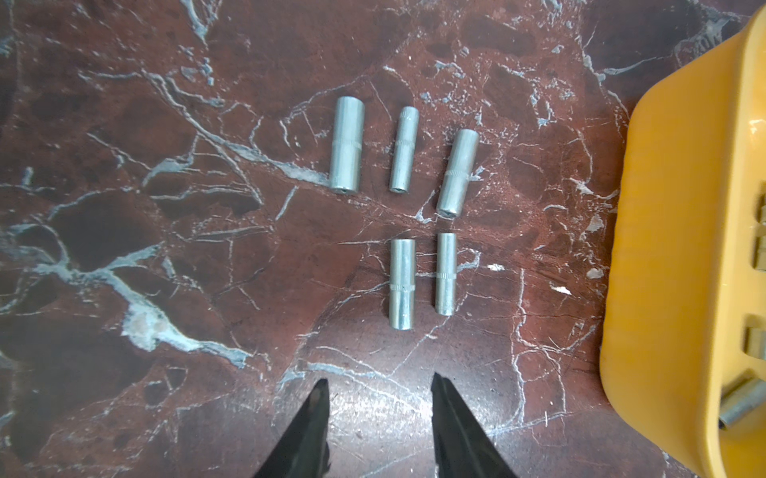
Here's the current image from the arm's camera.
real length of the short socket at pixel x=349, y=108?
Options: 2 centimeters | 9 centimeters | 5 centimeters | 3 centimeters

5 centimeters

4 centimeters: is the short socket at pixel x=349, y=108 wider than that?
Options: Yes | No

No

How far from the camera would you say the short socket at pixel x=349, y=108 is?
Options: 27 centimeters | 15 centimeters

15 centimeters

